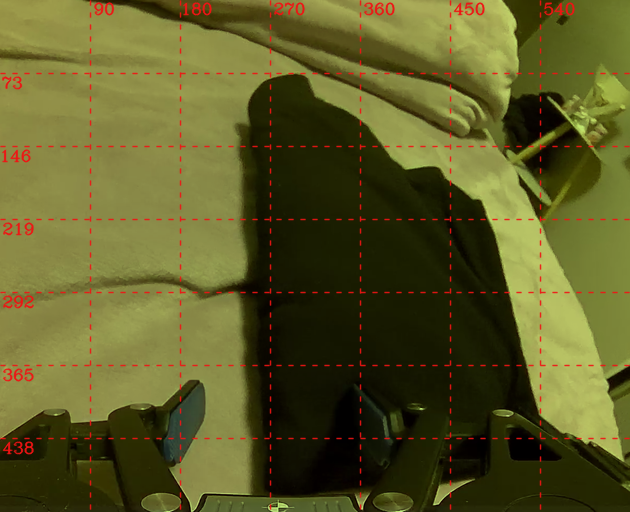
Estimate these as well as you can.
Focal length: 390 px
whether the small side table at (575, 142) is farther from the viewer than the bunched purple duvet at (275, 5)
Yes.

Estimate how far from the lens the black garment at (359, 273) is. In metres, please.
Depth: 0.197m.

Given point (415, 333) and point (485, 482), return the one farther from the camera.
point (415, 333)

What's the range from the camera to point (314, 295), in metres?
Point (314, 295) sits about 0.182m away.

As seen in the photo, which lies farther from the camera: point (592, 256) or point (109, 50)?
Point (592, 256) is more distant.

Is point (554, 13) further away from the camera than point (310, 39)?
Yes.

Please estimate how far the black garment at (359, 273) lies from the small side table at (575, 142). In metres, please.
Just about 2.347m.

